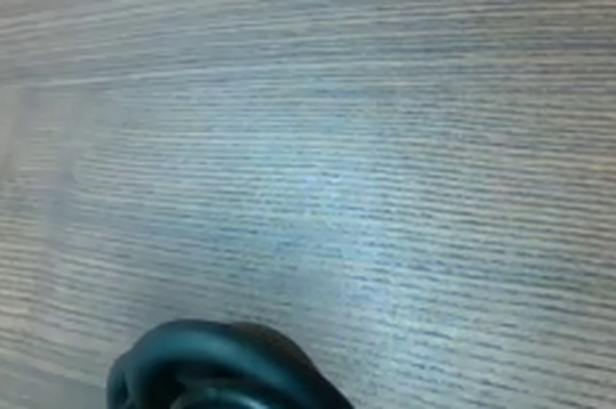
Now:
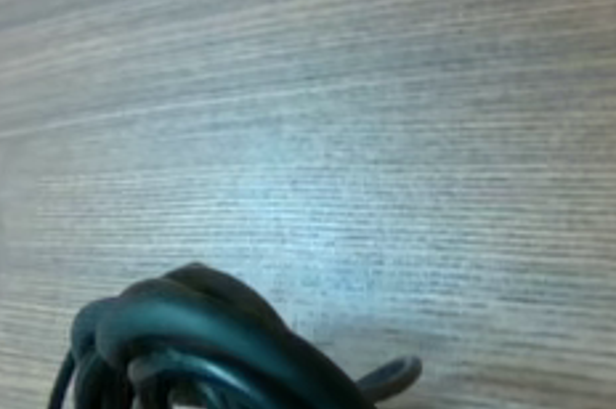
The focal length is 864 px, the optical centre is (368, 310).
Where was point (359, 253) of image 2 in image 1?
[477, 239]
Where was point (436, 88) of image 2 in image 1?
[575, 73]
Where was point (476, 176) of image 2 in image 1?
[615, 169]
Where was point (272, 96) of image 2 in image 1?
[386, 66]
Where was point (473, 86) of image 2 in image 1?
out of view
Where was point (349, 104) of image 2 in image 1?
[473, 81]
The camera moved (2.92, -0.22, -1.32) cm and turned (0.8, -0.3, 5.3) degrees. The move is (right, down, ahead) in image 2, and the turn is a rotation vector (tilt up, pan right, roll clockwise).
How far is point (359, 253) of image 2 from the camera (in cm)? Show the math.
Same point in image 1: (477, 239)
Lens distortion: small
Without the rotation = (477, 239) rotated by (-0.8, 0.3, -5.3) degrees = (475, 241)
Disparity in x = 475 - 359 = 116 px
Pixels from centre = 475 - 368 = 107 px
Depth = (focal length × move right - pixels from centre × move ahead) / disparity = (864 × 2.92 - 107 × (-1.32)) / 116 = (2522.88 - (-141.24)) / 116 = 2664.12 / 116 = 23.0 cm
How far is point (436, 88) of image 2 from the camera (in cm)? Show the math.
Same point in image 1: (575, 73)
Lens distortion: small
Without the rotation = (575, 73) rotated by (-0.8, 0.3, -5.3) degrees = (557, 67)
Disparity in x = 557 - 436 = 121 px
Pixels from centre = 557 - 368 = 189 px
Depth = (focal length × move right - pixels from centre × move ahead) / disparity = (864 × 2.92 - 189 × (-1.32)) / 121 = (2522.88 - (-249.48)) / 121 = 2772.36 / 121 = 22.9 cm
